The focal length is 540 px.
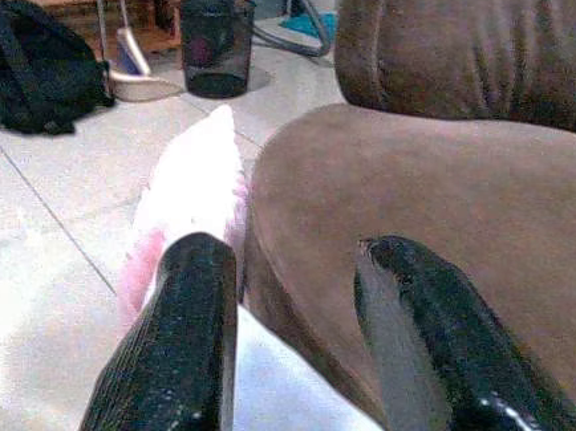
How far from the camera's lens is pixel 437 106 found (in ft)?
2.27

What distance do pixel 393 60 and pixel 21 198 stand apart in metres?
0.87

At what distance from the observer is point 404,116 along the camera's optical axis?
0.68 meters

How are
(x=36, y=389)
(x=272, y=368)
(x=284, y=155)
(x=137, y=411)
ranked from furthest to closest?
1. (x=36, y=389)
2. (x=284, y=155)
3. (x=272, y=368)
4. (x=137, y=411)

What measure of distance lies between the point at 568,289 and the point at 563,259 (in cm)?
3.3

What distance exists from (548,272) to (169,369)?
395 millimetres

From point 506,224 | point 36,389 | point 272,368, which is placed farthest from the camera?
point 36,389

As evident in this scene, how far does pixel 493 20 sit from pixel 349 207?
0.35 m

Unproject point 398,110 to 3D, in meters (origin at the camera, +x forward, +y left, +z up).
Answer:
(0.690, -0.140, 0.134)

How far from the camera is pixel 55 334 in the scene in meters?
0.84

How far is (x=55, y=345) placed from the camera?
32.28 inches

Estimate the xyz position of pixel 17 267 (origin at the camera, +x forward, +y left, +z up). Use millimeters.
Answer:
(955, 499, -95)

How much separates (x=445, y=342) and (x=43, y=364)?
84.7 centimetres

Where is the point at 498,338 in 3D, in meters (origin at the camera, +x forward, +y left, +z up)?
(0.068, -0.026, -0.015)

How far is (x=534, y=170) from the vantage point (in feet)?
1.73

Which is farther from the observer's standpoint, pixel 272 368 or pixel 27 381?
pixel 27 381

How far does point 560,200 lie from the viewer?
0.48 m

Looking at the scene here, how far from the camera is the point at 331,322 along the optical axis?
402 mm

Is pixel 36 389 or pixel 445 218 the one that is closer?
pixel 445 218

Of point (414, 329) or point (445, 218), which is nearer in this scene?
point (414, 329)

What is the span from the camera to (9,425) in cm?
70.3

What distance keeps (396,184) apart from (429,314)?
42.7cm

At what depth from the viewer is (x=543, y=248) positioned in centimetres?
42.0
